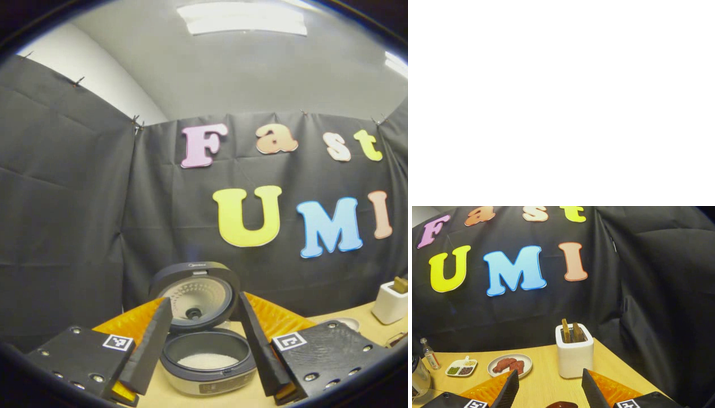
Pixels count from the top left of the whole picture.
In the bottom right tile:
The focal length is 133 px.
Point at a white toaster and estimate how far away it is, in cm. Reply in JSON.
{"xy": [574, 357], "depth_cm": 38.1}
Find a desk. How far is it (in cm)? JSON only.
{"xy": [541, 384], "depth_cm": 40.6}
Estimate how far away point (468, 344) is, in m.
0.731
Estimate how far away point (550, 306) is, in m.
0.816
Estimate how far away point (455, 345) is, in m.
0.704
